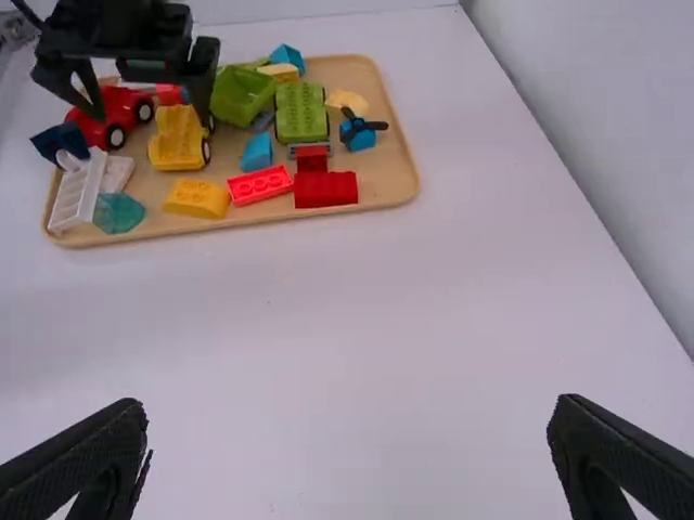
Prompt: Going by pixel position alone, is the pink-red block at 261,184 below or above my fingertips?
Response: above

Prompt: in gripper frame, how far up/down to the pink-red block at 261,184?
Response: 45 millimetres down

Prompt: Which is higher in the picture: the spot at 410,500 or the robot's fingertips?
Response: the robot's fingertips

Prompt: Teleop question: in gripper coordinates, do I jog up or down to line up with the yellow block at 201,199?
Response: down

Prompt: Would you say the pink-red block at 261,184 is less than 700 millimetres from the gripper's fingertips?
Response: yes

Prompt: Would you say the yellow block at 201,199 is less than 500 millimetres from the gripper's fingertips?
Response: yes

